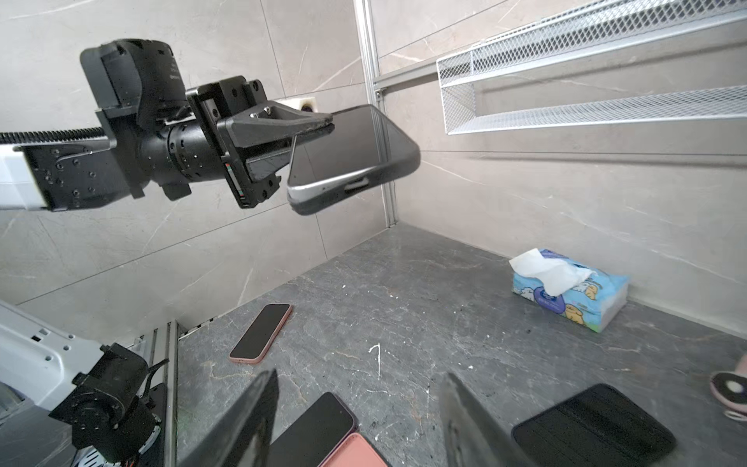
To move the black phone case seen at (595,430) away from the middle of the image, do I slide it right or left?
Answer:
Right
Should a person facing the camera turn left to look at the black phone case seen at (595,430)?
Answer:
Yes
